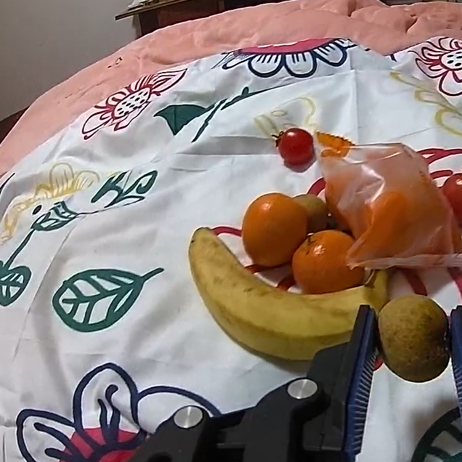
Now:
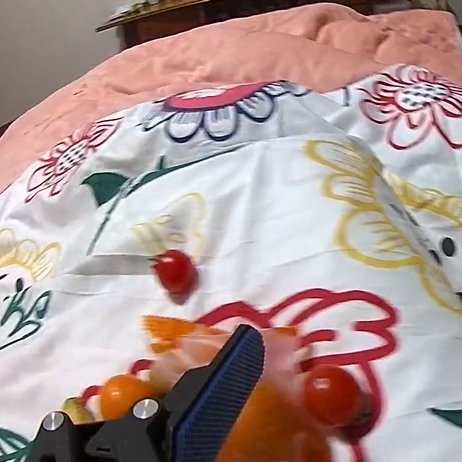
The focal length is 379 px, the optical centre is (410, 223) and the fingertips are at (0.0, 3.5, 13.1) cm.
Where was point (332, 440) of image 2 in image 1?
out of view
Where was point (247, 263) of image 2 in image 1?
[366, 138]
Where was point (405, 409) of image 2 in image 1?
out of view
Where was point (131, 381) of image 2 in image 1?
[281, 197]
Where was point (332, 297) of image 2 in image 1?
[443, 152]
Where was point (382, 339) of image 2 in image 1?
out of view
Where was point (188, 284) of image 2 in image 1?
[309, 155]
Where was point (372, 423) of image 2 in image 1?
out of view
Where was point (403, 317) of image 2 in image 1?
out of view
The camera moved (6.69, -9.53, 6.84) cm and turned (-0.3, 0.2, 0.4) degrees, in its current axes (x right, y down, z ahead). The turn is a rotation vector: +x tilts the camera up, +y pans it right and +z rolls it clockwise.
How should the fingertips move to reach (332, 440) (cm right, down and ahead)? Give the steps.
In image 1: out of view, so can't triangulate
Depth ≈ 15.2 cm
Right of the camera ≈ -3.6 cm
Down from the camera ≈ 10.0 cm
From the fingertips = (right, down, depth) - fingertips = (-3.6, 10.0, 15.2) - (0.0, 3.5, 13.1) = (-3.6, 6.5, 2.1) cm
If I closed now, would that point be between the fingertips? no
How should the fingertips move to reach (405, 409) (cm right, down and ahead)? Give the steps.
In image 1: out of view, so can't triangulate
Depth ≈ 15.9 cm
Right of the camera ≈ -0.2 cm
Down from the camera ≈ 8.5 cm
From the fingertips = (right, down, depth) - fingertips = (-0.2, 8.5, 15.9) - (0.0, 3.5, 13.1) = (-0.2, 5.0, 2.8) cm
If I closed now, would that point be between the fingertips? no
